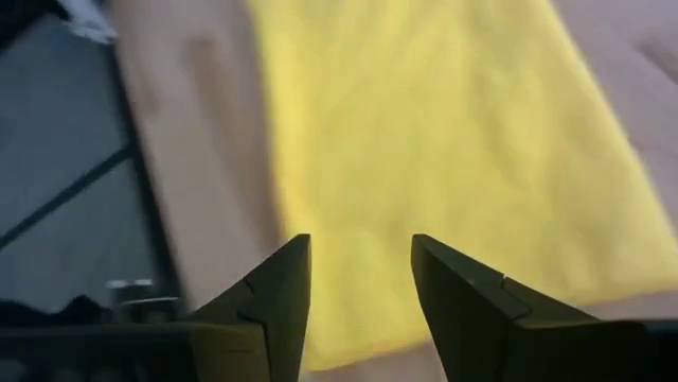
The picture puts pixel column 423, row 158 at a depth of 21.4 centimetres.
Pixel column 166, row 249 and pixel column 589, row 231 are 27.5 centimetres apart.
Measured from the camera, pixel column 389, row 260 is 20.5 centimetres away.
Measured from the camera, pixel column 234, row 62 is 29.0 centimetres away.
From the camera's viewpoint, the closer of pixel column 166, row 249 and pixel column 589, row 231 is pixel column 589, row 231.
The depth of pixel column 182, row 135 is 28.8 centimetres.
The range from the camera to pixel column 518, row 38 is 21.3 centimetres.
